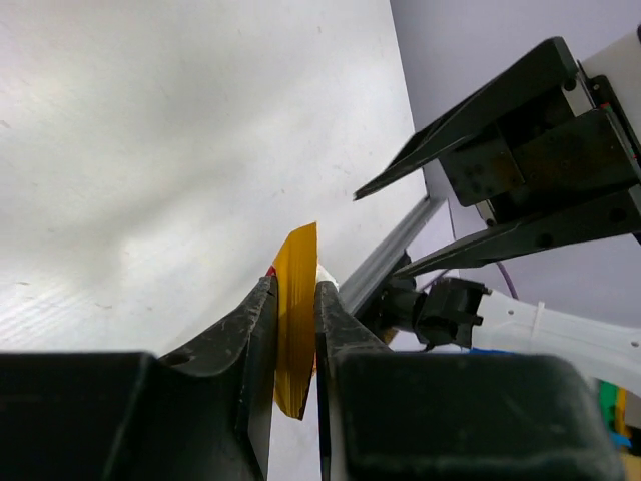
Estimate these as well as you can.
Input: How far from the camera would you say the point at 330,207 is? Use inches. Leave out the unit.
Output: 19.5
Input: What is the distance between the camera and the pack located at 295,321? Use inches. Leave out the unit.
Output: 5.0
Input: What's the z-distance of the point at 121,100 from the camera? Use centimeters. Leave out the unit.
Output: 29.3
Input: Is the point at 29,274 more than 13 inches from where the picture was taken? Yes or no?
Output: No
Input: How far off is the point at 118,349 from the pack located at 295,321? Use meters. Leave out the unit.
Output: 0.232
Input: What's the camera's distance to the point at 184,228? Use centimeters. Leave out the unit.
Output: 33.9
